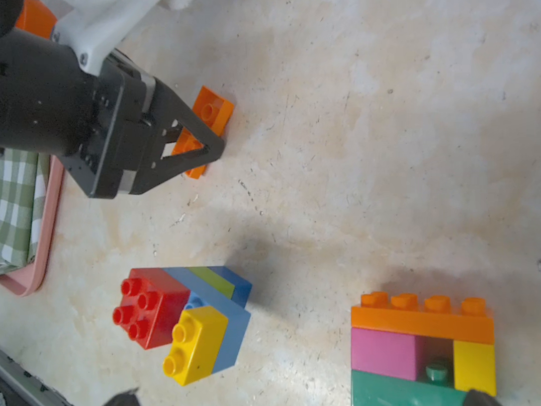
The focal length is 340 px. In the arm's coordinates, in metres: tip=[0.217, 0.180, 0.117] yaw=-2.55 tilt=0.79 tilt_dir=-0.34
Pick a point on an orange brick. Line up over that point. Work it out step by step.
Orange brick: pixel (384, 313)
Where the gripper would land: (386, 345)
Error right in the picture ≈ -0.001 m
Error up in the picture ≈ 0.014 m
Picture right, in the arm's axes = (cos(yaw), sin(yaw)) = (cos(-2.55), sin(-2.55)) = (-0.830, -0.558)
Picture up, in the arm's axes = (-sin(yaw), cos(yaw)) = (0.558, -0.830)
Move = error right · picture right + error up · picture up = -0.001 · (-0.830, -0.558) + 0.014 · (0.558, -0.830) = (0.009, -0.011) m
Target = tip + move = (0.217, 0.180) + (0.009, -0.011) = (0.226, 0.169) m
Length of the move = √(0.009² + (-0.011)²) = 0.014 m
Lined up before the move (within 0.02 m)? 0.014 < 0.02, so yes
